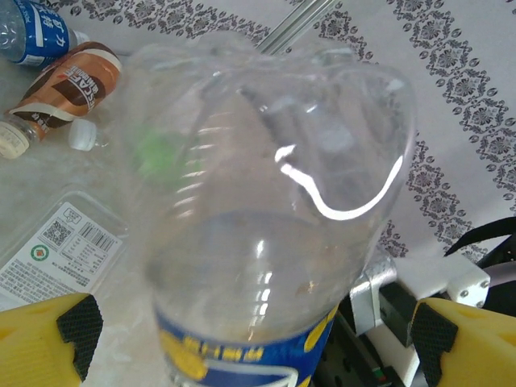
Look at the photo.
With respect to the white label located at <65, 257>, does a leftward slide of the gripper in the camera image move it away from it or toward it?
toward it

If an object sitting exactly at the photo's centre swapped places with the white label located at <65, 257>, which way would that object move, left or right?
left

